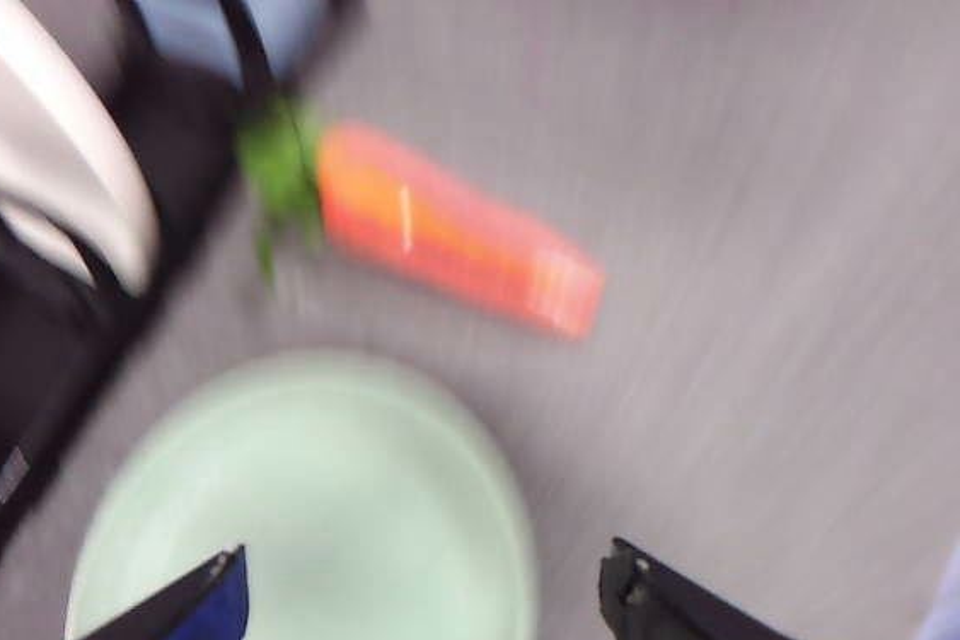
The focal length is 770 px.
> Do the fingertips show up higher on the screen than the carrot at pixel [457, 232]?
No.
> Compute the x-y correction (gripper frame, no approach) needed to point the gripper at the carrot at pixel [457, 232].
Right 13 millimetres / up 26 millimetres.
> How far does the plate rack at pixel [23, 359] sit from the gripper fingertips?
356 millimetres.
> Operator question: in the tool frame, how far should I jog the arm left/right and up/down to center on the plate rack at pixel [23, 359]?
Left 214 millimetres / down 47 millimetres.
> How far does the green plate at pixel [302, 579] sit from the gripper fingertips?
219 millimetres.
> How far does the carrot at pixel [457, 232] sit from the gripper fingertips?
233 millimetres.
